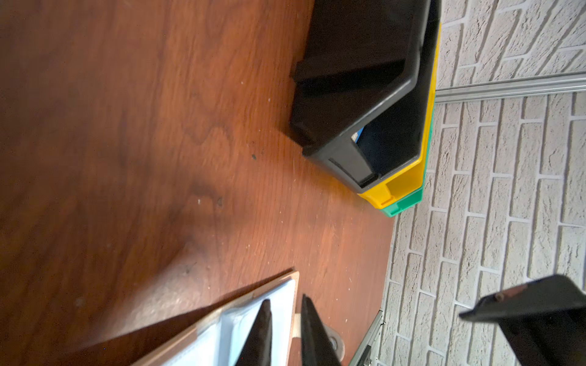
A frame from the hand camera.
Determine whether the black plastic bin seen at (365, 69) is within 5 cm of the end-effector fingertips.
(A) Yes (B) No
B
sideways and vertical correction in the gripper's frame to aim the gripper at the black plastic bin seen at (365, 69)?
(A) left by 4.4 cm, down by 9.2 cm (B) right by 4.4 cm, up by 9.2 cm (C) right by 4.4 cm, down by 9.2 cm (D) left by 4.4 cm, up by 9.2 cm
B
